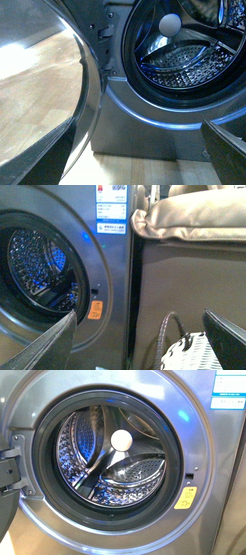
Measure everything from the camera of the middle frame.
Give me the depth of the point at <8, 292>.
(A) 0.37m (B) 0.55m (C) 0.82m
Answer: (B) 0.55m
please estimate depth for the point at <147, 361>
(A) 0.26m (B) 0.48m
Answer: (B) 0.48m
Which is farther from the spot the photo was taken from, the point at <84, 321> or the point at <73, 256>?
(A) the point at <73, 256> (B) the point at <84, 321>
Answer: (B) the point at <84, 321>
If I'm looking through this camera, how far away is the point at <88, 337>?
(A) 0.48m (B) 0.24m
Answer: (A) 0.48m
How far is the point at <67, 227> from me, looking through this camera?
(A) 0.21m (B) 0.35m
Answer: (B) 0.35m
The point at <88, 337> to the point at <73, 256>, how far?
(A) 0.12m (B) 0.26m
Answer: (B) 0.26m
